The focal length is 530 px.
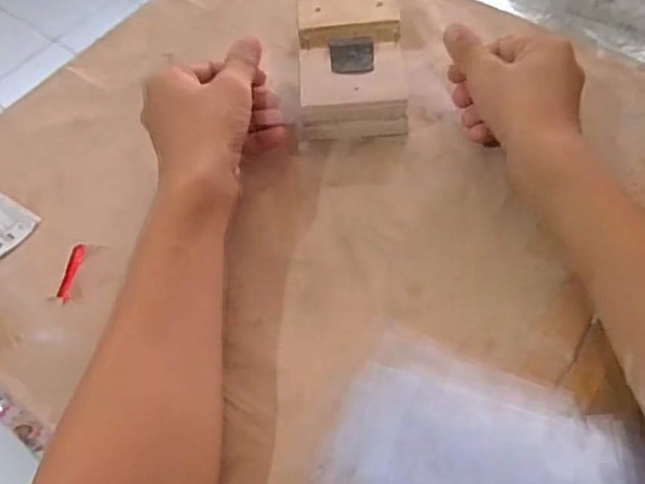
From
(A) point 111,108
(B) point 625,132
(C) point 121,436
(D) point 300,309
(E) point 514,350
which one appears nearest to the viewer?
(C) point 121,436

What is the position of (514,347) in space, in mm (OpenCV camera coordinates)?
(118, 65, 315)

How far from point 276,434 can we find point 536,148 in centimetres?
22.9

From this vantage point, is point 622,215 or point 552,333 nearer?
point 622,215

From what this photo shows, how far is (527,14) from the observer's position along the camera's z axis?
1.598 ft

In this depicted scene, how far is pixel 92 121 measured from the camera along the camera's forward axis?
473 mm

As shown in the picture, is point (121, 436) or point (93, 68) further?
point (93, 68)

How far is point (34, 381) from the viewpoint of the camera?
0.353 m

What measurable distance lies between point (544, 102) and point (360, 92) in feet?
0.439

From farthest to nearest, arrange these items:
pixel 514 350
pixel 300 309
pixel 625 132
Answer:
1. pixel 625 132
2. pixel 300 309
3. pixel 514 350

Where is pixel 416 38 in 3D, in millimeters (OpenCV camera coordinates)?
(81, -171, 467)

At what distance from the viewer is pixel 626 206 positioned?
0.893 ft

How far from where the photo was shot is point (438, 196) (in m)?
0.385

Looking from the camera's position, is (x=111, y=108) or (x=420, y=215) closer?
(x=420, y=215)

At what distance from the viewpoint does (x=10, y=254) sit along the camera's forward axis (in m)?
0.408

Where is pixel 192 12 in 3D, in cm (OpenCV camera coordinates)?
(-11.7, -20.8, 53.1)

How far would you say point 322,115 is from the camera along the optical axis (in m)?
0.404

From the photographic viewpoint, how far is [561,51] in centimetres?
34.7

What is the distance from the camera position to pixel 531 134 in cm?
32.0

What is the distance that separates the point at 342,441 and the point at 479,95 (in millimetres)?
234

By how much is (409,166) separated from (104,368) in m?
0.245

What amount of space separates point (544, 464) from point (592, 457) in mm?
27

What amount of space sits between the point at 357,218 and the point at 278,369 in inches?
4.76
